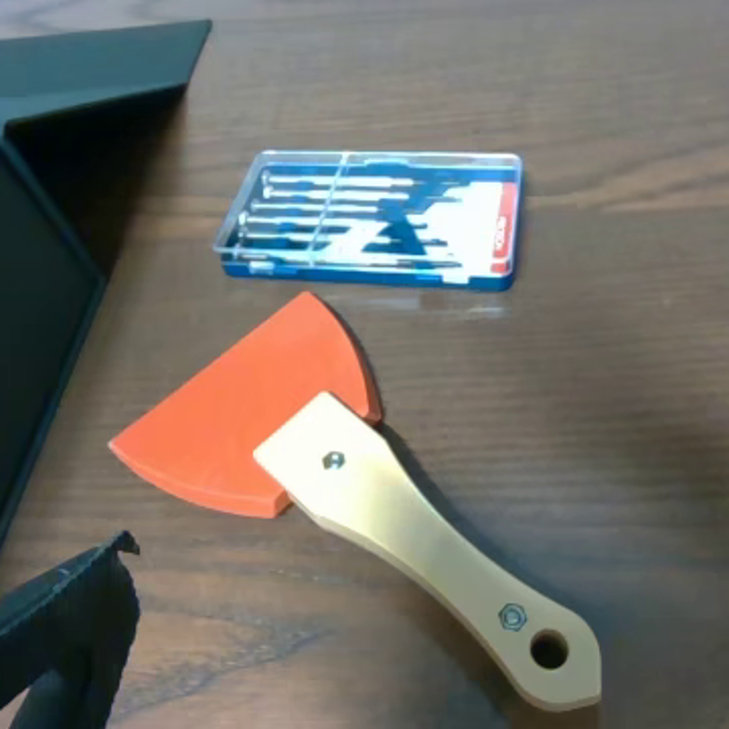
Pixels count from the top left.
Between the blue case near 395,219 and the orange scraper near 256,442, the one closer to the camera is the orange scraper.
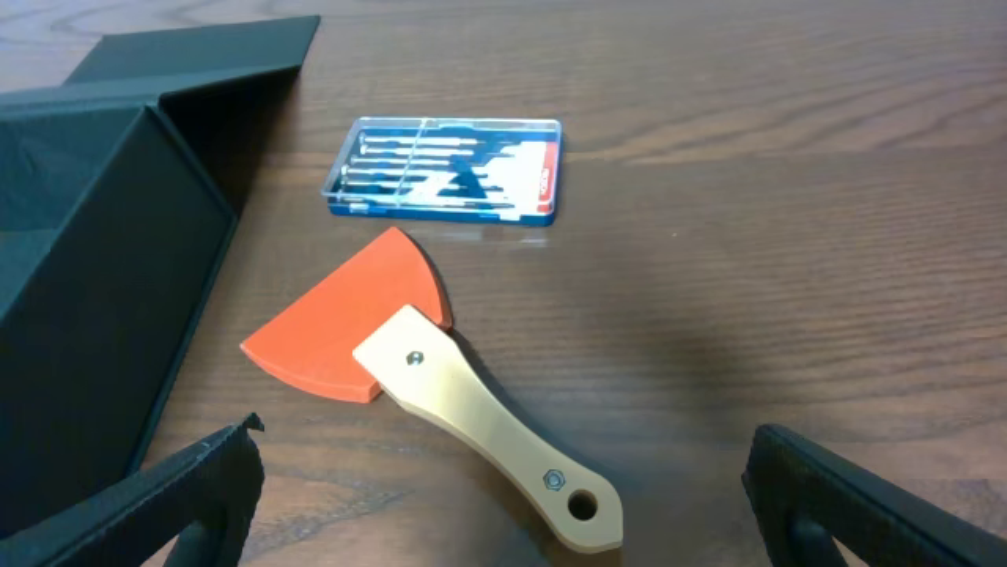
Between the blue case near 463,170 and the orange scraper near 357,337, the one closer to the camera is the orange scraper.
